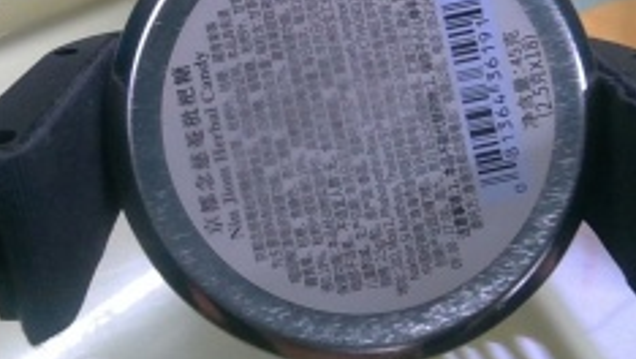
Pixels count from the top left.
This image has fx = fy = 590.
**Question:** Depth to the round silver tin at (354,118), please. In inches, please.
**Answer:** 3.5

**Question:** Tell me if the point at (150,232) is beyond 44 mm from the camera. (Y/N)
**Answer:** Y

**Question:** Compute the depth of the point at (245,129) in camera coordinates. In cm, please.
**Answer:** 8.7

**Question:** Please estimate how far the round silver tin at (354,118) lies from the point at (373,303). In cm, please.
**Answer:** 2.7

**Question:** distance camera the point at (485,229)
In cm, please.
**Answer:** 8.9

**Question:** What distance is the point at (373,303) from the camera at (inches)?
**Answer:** 3.4

